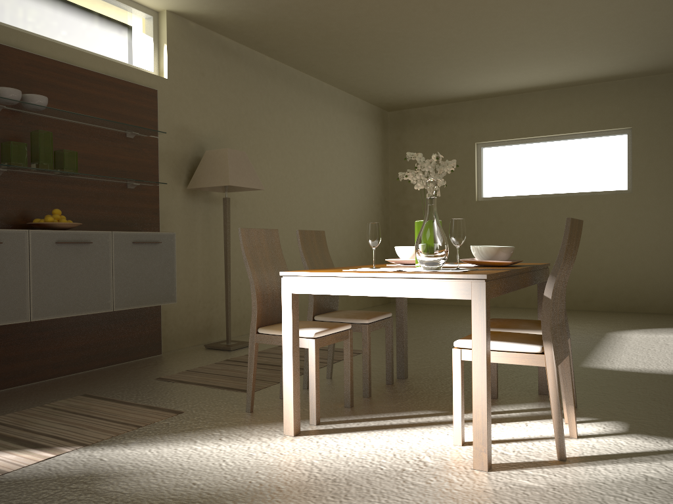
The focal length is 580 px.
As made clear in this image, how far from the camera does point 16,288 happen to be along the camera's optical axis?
351 centimetres

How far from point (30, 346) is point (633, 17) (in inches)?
227

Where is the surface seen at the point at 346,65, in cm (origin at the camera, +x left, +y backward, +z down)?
(-12, -675, -216)

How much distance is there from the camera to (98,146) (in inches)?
175

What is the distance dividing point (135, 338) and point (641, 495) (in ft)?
12.5

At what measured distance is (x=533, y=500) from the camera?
207cm

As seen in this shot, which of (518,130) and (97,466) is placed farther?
(518,130)

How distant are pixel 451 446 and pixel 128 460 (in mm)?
1416

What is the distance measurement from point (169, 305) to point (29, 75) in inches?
83.5

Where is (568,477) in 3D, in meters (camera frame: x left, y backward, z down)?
(-0.90, -2.26, 0.88)

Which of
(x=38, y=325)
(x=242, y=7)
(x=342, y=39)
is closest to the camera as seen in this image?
(x=38, y=325)

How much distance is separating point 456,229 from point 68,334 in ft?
9.89

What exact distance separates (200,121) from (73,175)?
5.43ft

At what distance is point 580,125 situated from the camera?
773cm

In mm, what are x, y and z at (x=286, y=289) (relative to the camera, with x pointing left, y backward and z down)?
(241, -2795, 178)

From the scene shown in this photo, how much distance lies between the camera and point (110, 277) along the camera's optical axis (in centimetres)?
410

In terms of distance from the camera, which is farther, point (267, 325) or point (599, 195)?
point (599, 195)

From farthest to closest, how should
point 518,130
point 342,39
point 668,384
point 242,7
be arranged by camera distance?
1. point 518,130
2. point 342,39
3. point 242,7
4. point 668,384

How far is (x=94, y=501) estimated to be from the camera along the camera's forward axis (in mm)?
2102

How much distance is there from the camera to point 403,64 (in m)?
6.73

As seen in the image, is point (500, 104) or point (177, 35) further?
point (500, 104)

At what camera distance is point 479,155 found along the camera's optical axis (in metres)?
8.50

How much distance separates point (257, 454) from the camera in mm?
2557
